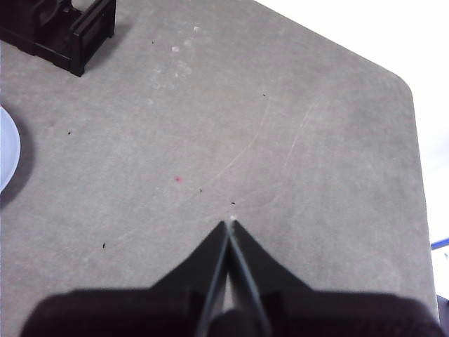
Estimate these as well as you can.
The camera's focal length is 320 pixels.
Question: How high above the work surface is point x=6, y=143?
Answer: About 20 millimetres

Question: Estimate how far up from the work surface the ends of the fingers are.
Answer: About 283 millimetres

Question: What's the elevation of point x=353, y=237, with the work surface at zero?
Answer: About 0 millimetres

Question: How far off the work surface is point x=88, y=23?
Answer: About 76 millimetres

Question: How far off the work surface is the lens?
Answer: About 403 millimetres

